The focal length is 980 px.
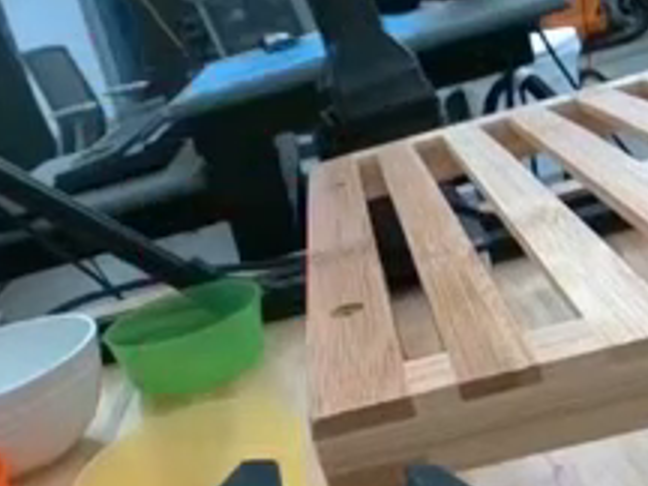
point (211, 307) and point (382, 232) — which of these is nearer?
point (382, 232)

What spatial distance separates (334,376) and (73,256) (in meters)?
0.749

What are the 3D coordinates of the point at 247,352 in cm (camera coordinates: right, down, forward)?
(-5.6, 8.0, 70.3)

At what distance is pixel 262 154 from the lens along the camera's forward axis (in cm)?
116.9

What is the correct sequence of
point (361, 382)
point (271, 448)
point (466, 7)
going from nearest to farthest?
point (361, 382) → point (271, 448) → point (466, 7)

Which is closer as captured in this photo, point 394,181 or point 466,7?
point 394,181

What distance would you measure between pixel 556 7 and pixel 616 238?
3.390 feet

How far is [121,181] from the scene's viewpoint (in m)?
1.305

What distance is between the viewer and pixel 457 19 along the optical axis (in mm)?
1223

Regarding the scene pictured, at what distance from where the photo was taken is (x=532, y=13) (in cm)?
120.5

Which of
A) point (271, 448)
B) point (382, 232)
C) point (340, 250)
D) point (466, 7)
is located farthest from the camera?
point (466, 7)

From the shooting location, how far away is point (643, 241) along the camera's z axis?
0.234 meters

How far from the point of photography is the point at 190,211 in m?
1.202

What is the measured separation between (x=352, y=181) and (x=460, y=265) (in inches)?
5.22

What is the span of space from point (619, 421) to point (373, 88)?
22.55 inches

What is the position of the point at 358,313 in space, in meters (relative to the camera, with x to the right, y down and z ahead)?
(0.008, 0.017, 0.237)

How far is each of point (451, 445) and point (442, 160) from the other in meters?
0.198

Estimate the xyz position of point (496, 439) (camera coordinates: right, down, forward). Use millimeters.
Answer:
(33, 38, 188)

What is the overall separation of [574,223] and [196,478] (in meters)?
0.336

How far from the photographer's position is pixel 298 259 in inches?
34.74

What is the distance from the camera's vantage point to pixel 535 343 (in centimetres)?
19.2

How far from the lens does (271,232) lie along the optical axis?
117.7 cm

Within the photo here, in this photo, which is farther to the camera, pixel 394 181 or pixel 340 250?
pixel 394 181
